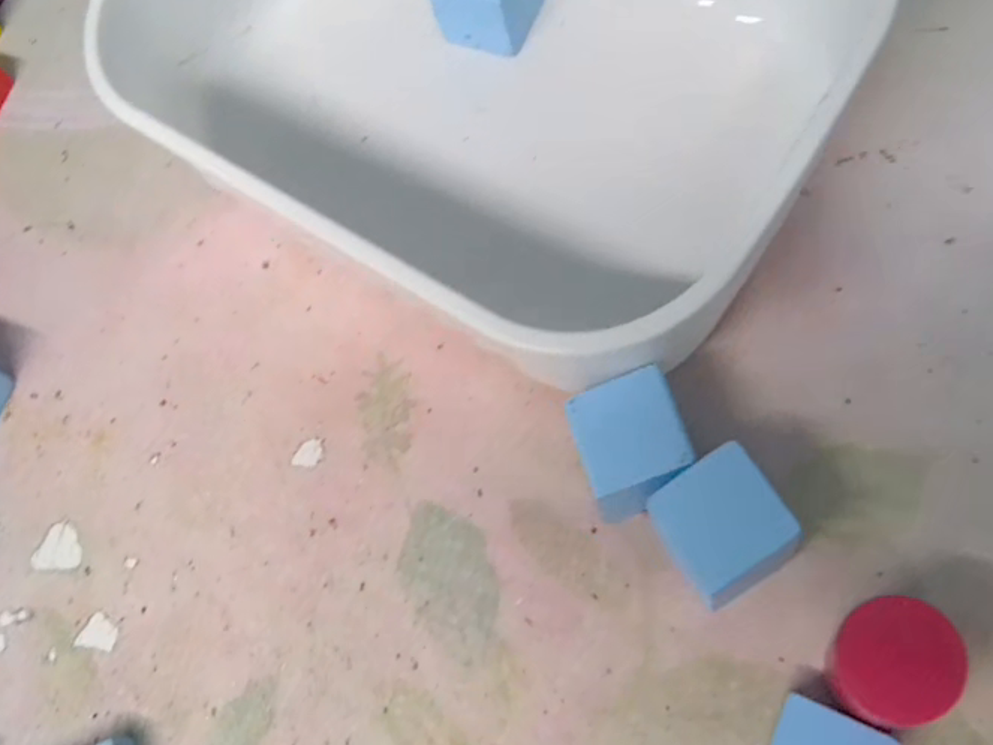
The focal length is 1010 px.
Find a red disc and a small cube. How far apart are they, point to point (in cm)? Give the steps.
Red disc: pixel (900, 651), depth ≈ 25.2 cm
Small cube: pixel (730, 532), depth ≈ 27.3 cm
Gap across the image ≈ 4.2 cm
Depth gap = 27.3 - 25.2 = 2.1 cm
Distance = √(gap across the image² + depth gap²) = √(4.2² + 2.1²) = 4.7 cm
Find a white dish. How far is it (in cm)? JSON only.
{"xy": [571, 189], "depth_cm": 35.2}
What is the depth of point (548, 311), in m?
0.341
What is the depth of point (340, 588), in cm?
33.5
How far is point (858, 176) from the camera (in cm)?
32.4
